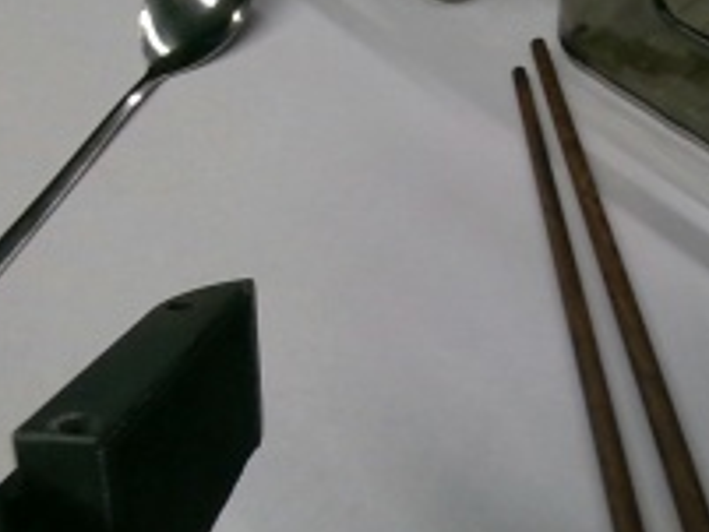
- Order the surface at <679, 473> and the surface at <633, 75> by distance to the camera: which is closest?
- The surface at <679, 473>
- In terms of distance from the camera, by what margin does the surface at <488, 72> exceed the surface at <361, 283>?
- Roughly 3.4 cm
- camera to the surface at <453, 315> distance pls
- Roughly 17.7 cm
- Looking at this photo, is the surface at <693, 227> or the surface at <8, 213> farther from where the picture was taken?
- The surface at <8, 213>
